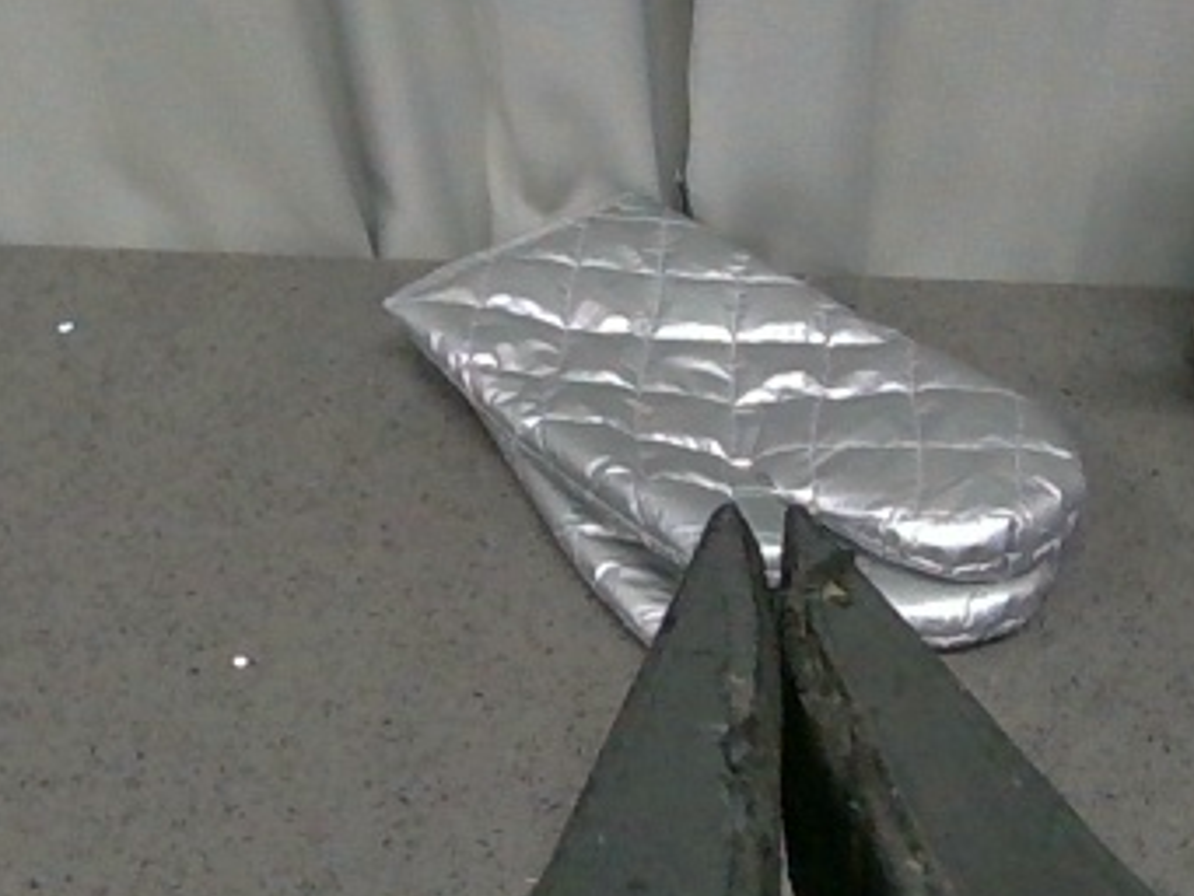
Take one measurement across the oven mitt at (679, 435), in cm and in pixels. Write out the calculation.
Actual size ≈ 27.9 cm
Opposite edges: (406, 291), (1025, 619)
Size in pixels = √((1025 − 406)² + (619 − 291)²) = 701 px
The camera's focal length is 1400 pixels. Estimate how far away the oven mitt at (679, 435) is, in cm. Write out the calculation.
Distance = focal length × actual size ÷ size in pixels = 1400 × 27.9 ÷ 701 = 55.7 cm
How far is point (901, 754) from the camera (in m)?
0.073
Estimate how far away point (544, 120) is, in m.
0.642
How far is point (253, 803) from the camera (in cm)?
42.0
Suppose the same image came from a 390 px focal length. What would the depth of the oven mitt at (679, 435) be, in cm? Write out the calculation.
Distance = focal length × actual size ÷ size in pixels = 390 × 27.9 ÷ 701 = 15.5 cm
